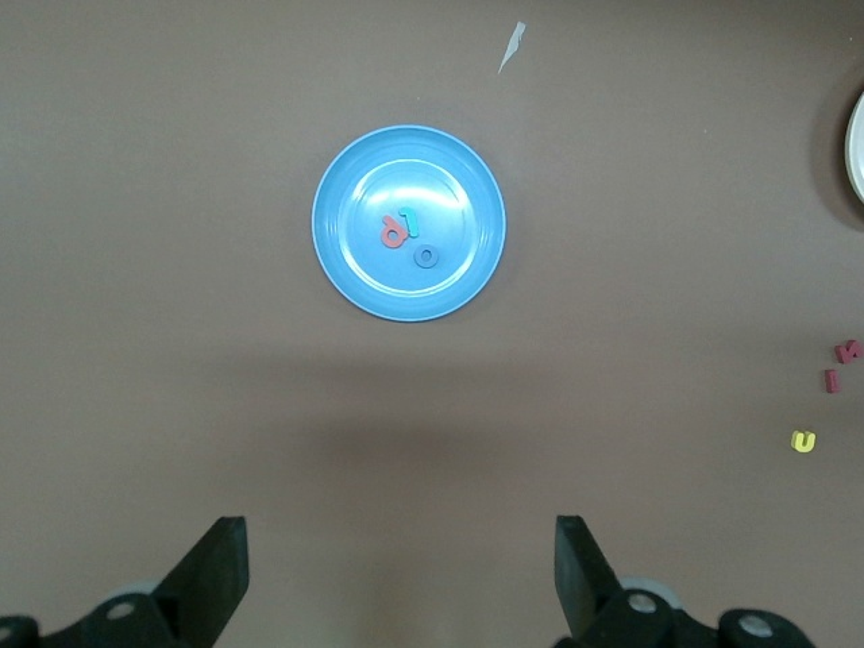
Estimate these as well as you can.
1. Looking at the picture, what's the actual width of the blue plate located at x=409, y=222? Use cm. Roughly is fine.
20cm
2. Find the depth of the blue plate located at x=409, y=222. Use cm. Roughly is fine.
55cm
